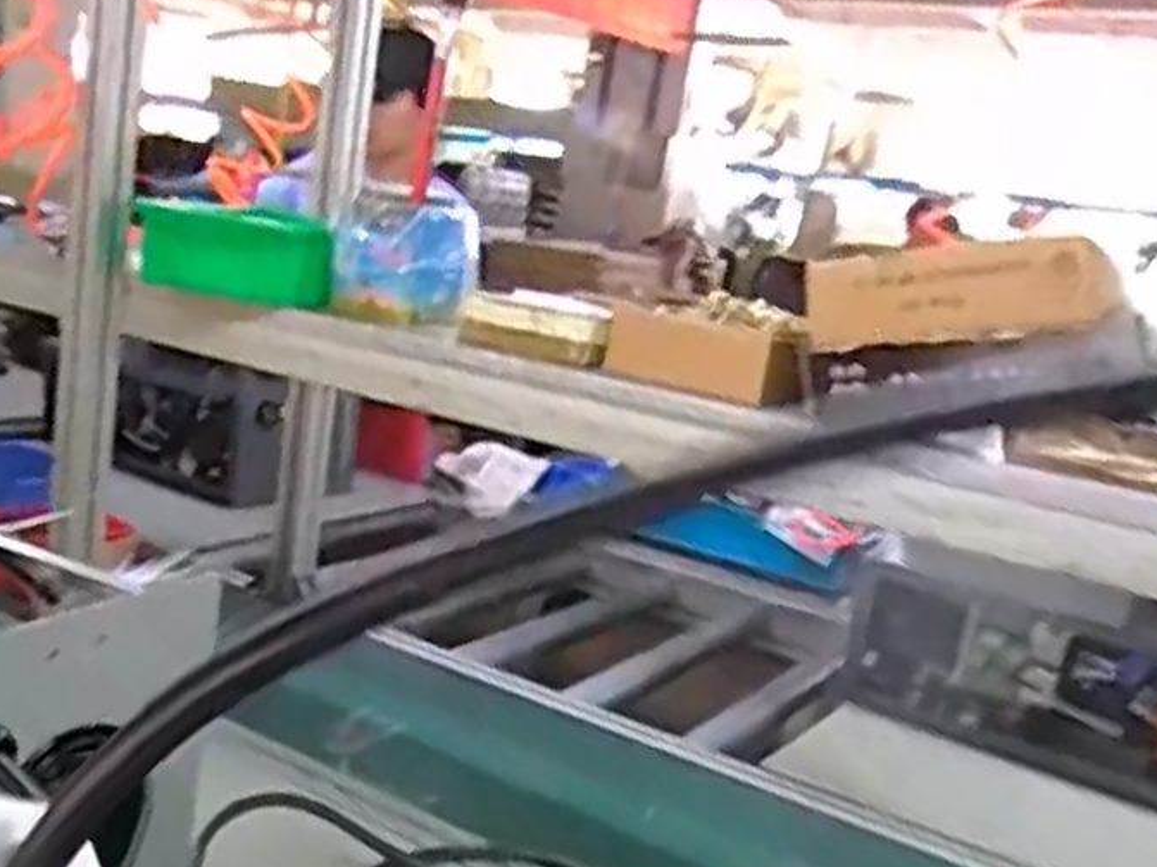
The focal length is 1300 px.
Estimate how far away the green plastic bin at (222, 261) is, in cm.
119.5
